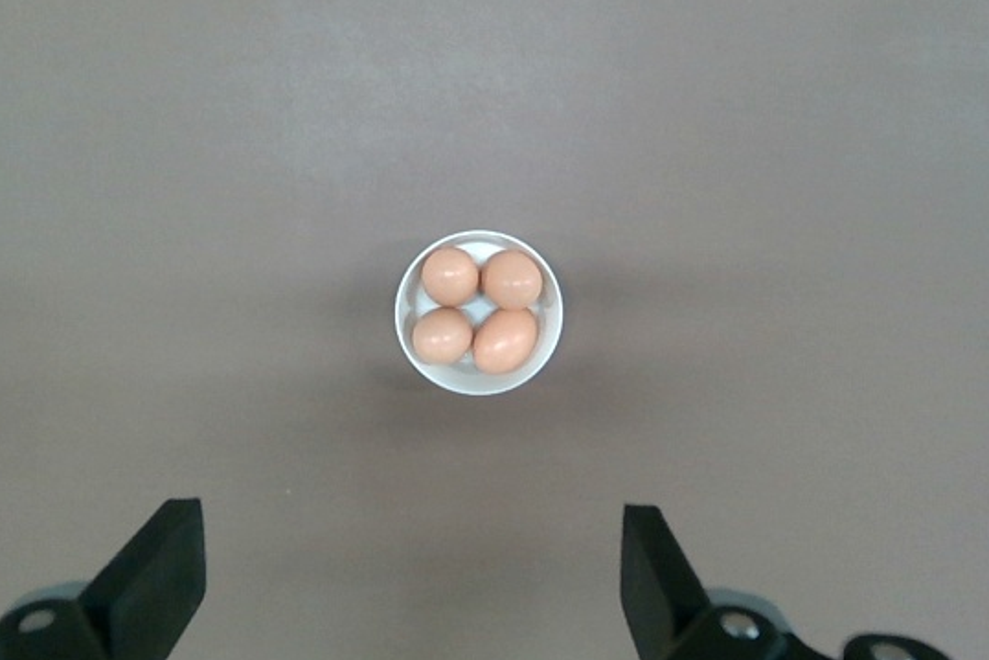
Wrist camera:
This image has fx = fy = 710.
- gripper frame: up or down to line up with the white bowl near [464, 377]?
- It's down.
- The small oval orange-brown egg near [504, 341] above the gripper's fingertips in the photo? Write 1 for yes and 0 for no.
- 1.
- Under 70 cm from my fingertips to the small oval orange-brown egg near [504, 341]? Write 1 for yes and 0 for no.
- 1
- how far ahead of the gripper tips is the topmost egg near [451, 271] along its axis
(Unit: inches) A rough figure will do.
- Approximately 13 in.
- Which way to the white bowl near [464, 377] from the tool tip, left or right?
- That's right.
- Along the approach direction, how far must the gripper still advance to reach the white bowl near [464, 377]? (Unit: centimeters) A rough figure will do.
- 35 cm or so.
